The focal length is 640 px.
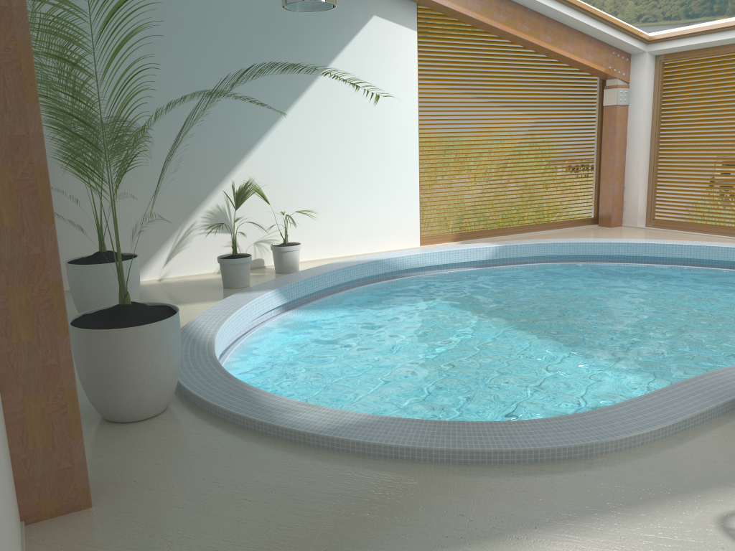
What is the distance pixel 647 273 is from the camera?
29.4 feet

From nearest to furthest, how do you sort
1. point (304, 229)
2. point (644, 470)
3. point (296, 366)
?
point (644, 470), point (296, 366), point (304, 229)

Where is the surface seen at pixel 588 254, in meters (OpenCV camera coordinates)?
(3.41, -0.33, 9.79)

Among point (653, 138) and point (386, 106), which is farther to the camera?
point (653, 138)

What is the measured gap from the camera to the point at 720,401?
12.5ft

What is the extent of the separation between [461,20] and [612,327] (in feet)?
18.3

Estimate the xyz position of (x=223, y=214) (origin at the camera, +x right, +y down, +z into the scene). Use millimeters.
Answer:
(-1923, -810, 8506)

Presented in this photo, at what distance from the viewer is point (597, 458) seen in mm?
3348

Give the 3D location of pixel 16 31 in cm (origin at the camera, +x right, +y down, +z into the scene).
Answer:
(-142, -99, 258)

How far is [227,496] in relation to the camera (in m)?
3.09

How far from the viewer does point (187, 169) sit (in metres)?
8.18

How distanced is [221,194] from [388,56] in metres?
3.22

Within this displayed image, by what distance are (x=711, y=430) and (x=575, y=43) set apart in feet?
28.0

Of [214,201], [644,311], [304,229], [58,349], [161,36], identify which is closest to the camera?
[58,349]

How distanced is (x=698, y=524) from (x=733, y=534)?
0.13m

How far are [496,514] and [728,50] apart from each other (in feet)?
32.4

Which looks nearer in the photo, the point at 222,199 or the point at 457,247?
the point at 222,199

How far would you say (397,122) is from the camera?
31.3ft

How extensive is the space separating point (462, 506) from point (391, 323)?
399 centimetres

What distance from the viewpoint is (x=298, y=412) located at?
3.85 metres

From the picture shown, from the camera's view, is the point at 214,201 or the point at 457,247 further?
the point at 457,247

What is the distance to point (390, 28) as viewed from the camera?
30.4 feet

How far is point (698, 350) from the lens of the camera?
5737 mm
